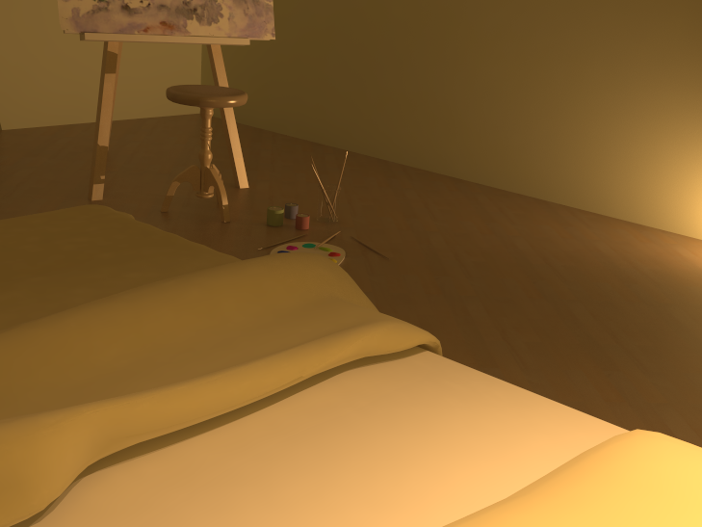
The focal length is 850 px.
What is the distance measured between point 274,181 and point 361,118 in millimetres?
1039

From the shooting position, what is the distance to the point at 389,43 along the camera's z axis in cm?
509

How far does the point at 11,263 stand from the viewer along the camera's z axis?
1913 mm

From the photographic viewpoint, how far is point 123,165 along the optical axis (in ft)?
15.2

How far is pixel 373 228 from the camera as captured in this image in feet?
12.7

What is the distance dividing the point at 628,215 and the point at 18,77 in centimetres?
364

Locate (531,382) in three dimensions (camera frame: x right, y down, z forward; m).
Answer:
(0.53, 0.35, 2.50)

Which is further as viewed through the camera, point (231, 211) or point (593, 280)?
point (231, 211)

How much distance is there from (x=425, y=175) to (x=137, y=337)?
3.57 m

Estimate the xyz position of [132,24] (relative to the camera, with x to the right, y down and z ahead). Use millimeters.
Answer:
(-984, -1078, 3875)

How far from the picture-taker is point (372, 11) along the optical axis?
512cm

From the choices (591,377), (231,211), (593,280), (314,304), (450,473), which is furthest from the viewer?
(231,211)

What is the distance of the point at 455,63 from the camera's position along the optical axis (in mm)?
4810

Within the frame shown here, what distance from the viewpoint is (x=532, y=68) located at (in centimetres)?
451

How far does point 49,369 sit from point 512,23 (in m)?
3.70

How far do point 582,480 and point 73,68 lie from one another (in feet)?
16.7

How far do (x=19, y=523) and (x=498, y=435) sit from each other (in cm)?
73

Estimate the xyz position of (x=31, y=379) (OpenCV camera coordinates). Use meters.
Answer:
(-0.50, 0.18, 1.39)

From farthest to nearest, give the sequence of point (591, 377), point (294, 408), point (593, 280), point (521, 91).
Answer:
1. point (521, 91)
2. point (593, 280)
3. point (591, 377)
4. point (294, 408)

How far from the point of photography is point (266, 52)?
18.9 feet

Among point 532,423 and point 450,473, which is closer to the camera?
point 450,473

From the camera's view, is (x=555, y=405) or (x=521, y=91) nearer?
(x=555, y=405)

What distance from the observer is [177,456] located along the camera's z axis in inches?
51.5
